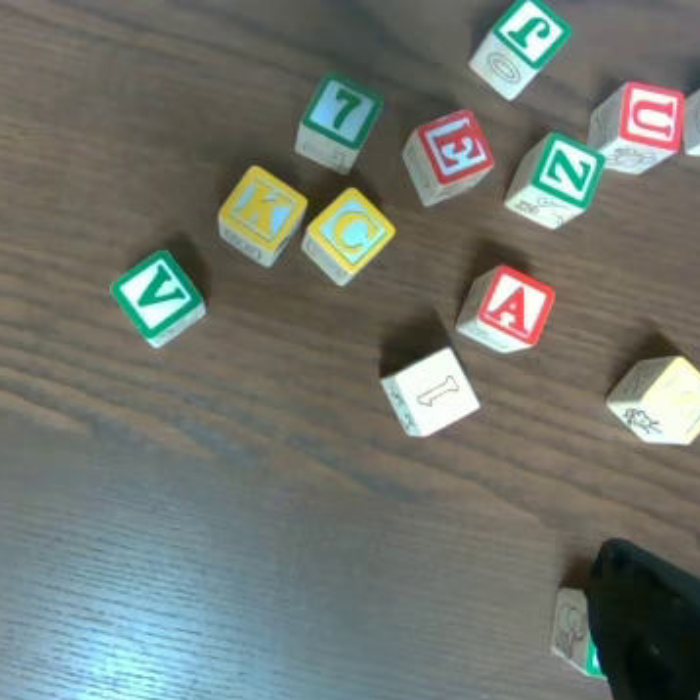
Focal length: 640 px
The wooden cube near [667, 401] lies roughly 260 mm from the fingertips.
Along the tool axis, the yellow cube near [349, 233] sits beyond the tool tip by 207 mm.
The lateral offset of the yellow cube near [349, 233] from the gripper fingertips is 32 mm right.
